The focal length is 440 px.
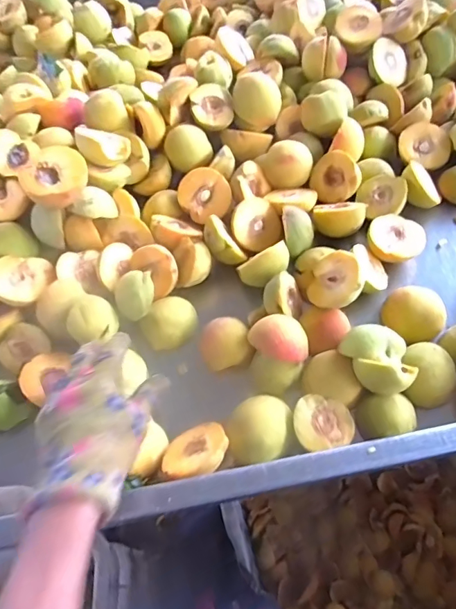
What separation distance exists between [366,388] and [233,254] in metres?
0.21

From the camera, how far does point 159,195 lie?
0.59m

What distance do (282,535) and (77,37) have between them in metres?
0.84

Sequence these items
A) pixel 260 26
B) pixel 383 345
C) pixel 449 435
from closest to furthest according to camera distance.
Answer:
1. pixel 449 435
2. pixel 383 345
3. pixel 260 26

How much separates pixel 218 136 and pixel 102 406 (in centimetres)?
42.5

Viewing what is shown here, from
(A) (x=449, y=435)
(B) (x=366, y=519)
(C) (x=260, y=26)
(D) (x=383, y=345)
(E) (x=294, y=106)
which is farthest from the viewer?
(C) (x=260, y=26)

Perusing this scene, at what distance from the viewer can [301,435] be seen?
0.39 meters

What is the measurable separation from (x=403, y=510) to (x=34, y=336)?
1.553 feet

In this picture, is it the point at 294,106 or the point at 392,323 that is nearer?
the point at 392,323

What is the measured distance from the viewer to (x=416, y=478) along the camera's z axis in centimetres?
52.1

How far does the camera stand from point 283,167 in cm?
57.1

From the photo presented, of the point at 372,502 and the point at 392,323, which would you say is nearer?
the point at 392,323

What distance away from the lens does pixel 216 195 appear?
1.869 feet

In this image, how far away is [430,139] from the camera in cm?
58.0

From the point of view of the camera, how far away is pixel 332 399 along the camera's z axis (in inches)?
15.97

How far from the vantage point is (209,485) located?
14.19 inches

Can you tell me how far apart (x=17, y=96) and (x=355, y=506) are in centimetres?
67.7

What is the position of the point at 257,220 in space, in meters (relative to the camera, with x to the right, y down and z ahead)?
(0.039, -0.101, 0.541)

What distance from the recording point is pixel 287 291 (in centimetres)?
47.3

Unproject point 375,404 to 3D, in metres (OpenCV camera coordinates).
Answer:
(0.142, 0.095, 0.399)

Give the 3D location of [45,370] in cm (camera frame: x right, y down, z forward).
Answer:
(-18.4, 6.9, 46.3)

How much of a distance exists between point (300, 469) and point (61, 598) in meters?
0.19
